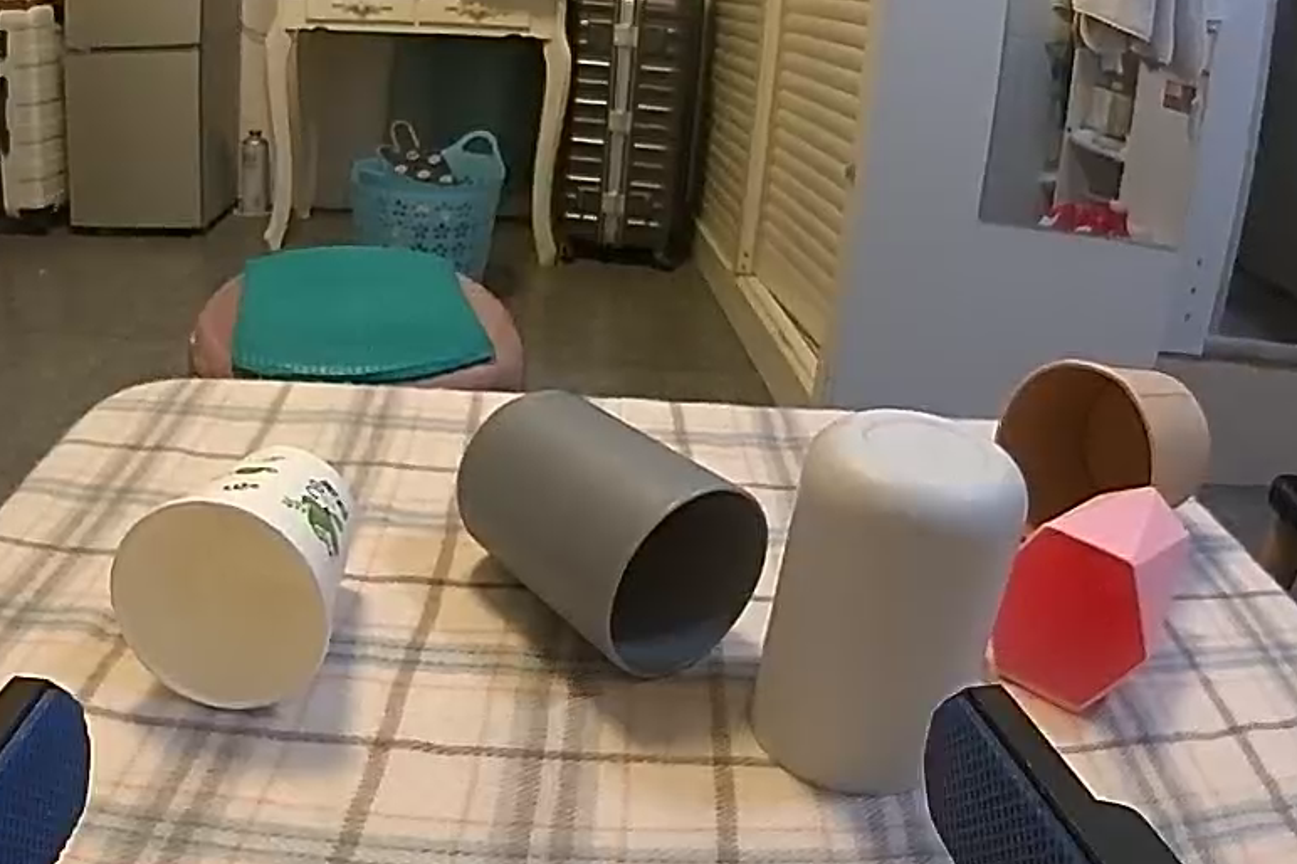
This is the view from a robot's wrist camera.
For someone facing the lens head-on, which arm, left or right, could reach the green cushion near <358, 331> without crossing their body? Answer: right
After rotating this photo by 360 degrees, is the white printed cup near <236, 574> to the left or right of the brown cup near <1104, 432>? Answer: left
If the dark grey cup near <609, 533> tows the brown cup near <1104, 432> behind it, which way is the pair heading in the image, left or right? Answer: left
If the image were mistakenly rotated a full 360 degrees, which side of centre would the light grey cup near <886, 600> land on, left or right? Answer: right
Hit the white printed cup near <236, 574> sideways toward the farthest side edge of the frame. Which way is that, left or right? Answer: right
